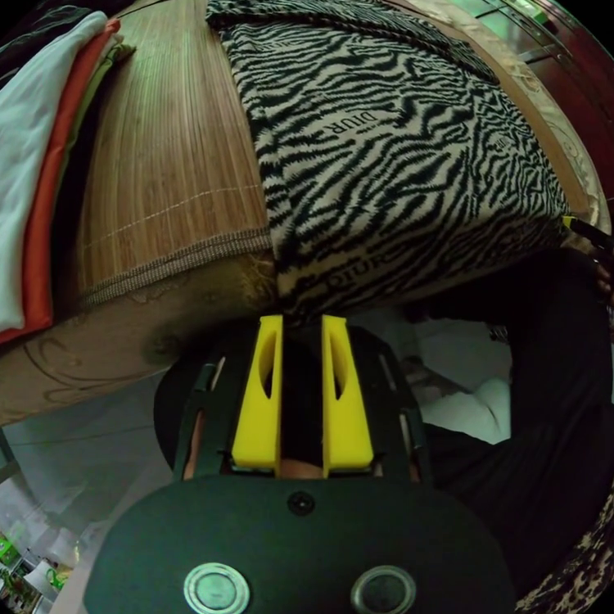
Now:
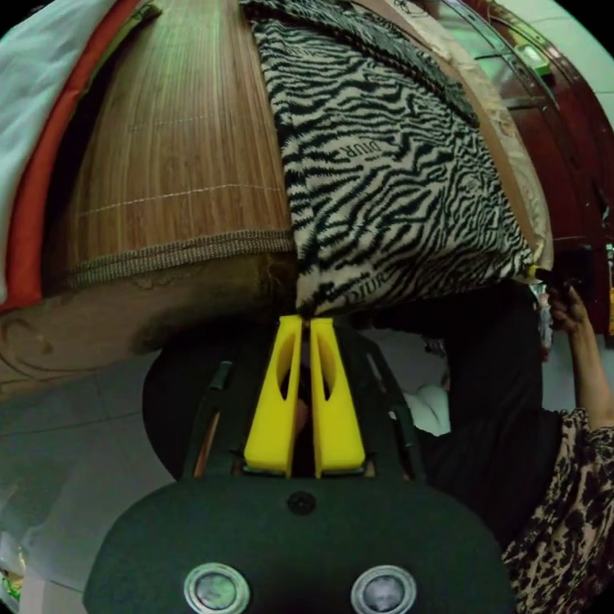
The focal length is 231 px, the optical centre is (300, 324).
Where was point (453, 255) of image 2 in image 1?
[492, 225]
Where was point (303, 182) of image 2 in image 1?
[279, 173]
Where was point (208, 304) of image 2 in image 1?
[204, 311]
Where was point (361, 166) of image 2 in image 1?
[352, 140]
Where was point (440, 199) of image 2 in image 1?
[464, 161]
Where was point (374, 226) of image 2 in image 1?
[373, 204]
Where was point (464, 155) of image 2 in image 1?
[487, 113]
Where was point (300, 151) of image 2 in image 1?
[275, 141]
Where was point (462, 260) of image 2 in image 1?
[506, 229]
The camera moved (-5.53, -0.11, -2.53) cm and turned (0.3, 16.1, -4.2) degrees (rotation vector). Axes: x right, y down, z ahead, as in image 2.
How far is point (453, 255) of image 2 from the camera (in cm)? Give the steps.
Same point in image 1: (492, 225)
Lens distortion: too large to triangulate
Depth by eye ~ 30.3 cm
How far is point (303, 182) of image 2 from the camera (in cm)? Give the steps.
Same point in image 1: (279, 173)
Lens distortion: too large to triangulate
Depth by eye ~ 18.2 cm
